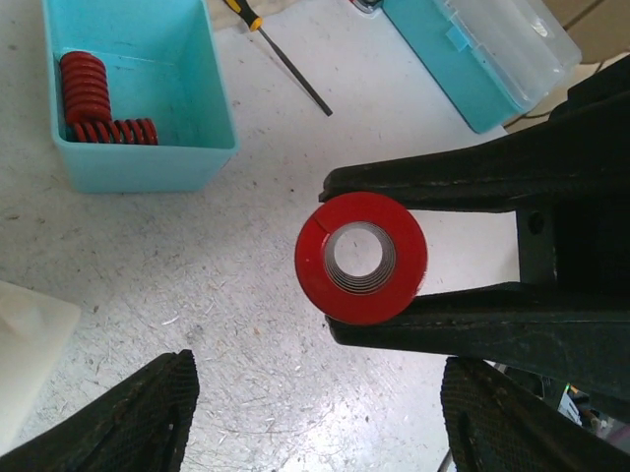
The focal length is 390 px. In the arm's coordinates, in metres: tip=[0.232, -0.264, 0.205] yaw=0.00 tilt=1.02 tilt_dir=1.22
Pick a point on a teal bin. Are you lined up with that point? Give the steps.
Teal bin: pixel (154, 44)
Where the gripper would land if lowered straight down: (180, 415)
Gap right in the picture ~ -0.075 m
Gap up in the picture ~ 0.280 m
Picture right, in the arm's axes = (cos(yaw), sin(yaw)) = (cos(0.00), sin(0.00)) = (1.000, 0.000)
Picture up, in the arm's axes = (-sin(yaw), cos(yaw)) = (0.000, 1.000)
Move = gap right * picture right + gap up * picture up = -0.075 * (1.000, 0.000) + 0.280 * (0.000, 1.000) = (-0.075, 0.280) m
Goal = tip + move = (0.232, -0.264) + (-0.075, 0.280) = (0.157, 0.016) m
Length of the move = sqrt((-0.075)**2 + 0.280**2) = 0.290 m
Lined up (within 0.02 m)? 0.290 >= 0.02, so no
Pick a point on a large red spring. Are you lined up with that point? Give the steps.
Large red spring: pixel (84, 76)
Where the gripper would land if lowered straight down: (180, 415)
Gap right in the picture ~ -0.110 m
Gap up in the picture ~ 0.214 m
Picture right, in the arm's axes = (cos(yaw), sin(yaw)) = (cos(0.00), sin(0.00)) = (1.000, 0.000)
Picture up, in the arm's axes = (-sin(yaw), cos(yaw)) = (0.000, 1.000)
Move = gap right * picture right + gap up * picture up = -0.110 * (1.000, 0.000) + 0.214 * (0.000, 1.000) = (-0.110, 0.214) m
Goal = tip + move = (0.232, -0.264) + (-0.110, 0.214) = (0.122, -0.050) m
Length of the move = sqrt((-0.110)**2 + 0.214**2) = 0.241 m
Lined up (within 0.02 m)? 0.241 >= 0.02, so no
